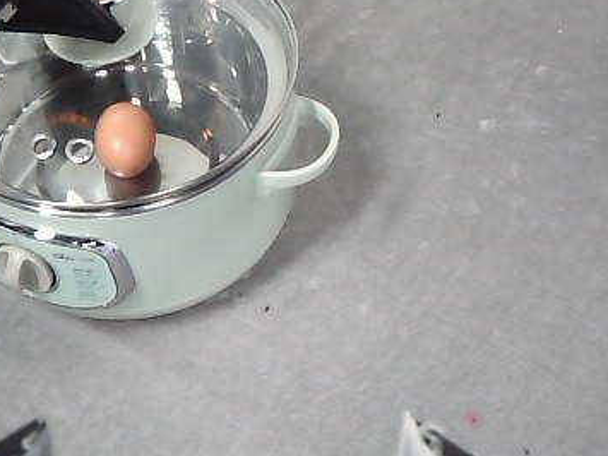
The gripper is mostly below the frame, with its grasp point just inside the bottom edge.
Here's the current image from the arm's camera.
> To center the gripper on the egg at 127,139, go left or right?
left
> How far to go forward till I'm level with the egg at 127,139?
approximately 15.9 in
